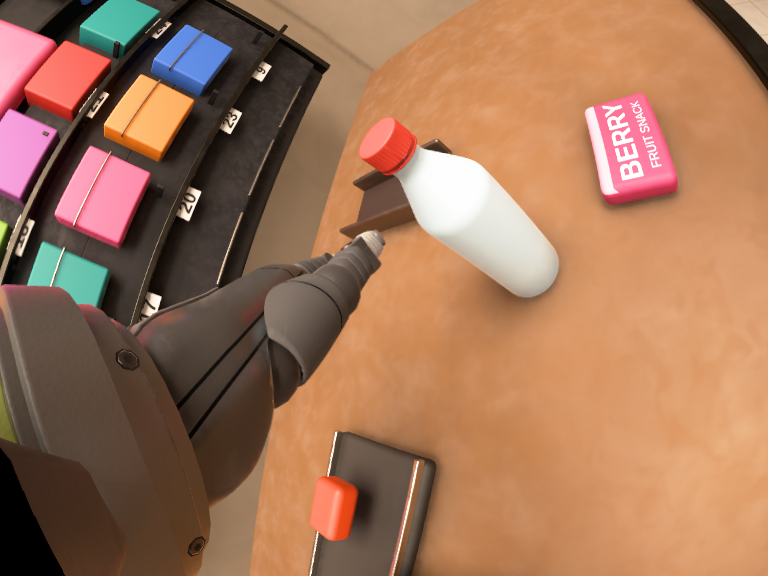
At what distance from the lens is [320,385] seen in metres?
0.460

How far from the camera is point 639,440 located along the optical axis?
166mm

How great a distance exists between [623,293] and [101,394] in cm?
28.3

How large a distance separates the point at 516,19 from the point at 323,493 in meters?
0.720

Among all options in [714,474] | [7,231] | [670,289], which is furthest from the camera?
[7,231]

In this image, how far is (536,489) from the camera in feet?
0.678

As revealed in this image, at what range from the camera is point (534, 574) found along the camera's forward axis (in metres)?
0.173

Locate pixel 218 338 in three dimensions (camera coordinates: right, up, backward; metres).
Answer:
(-0.033, -0.010, -0.061)

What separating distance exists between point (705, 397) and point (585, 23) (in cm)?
46.7

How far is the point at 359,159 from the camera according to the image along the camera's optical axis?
0.621 meters

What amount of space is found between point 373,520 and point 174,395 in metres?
0.322

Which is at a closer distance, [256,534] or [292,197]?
[256,534]

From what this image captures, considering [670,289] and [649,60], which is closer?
[670,289]

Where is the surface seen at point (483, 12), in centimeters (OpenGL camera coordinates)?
(19.9, 55.1, -49.2)

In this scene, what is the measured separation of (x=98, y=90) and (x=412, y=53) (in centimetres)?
83.7

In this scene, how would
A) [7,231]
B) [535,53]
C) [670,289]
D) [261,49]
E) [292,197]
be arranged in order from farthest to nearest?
[292,197] → [261,49] → [7,231] → [535,53] → [670,289]

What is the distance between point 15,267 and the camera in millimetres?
453

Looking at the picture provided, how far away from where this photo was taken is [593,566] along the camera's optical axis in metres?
0.146

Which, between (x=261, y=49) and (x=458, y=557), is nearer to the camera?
(x=458, y=557)

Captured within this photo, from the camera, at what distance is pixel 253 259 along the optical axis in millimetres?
1654

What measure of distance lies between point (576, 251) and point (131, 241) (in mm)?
924

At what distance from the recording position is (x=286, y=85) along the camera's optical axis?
3.406 feet

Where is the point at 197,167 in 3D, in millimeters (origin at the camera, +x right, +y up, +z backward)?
(-501, 324, -767)
